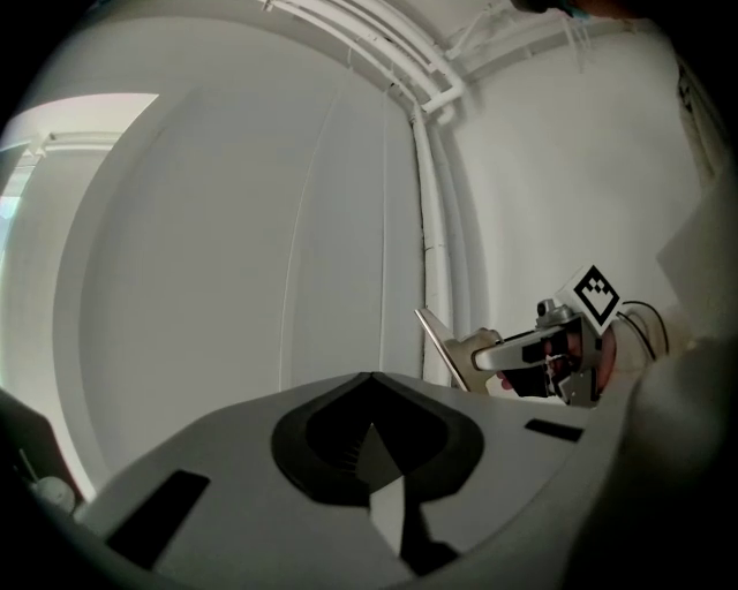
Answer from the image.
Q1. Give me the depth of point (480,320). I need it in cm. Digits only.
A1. 86.4

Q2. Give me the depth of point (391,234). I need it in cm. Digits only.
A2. 62.2

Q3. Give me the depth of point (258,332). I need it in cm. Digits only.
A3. 32.7

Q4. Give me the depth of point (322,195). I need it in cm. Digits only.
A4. 45.4

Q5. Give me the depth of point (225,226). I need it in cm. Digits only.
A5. 29.4

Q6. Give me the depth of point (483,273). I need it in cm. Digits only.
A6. 92.0

